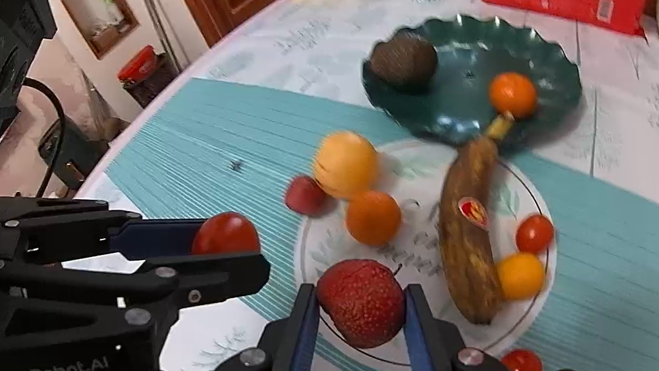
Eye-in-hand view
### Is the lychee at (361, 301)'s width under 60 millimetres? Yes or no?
yes

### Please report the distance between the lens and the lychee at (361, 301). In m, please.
0.10

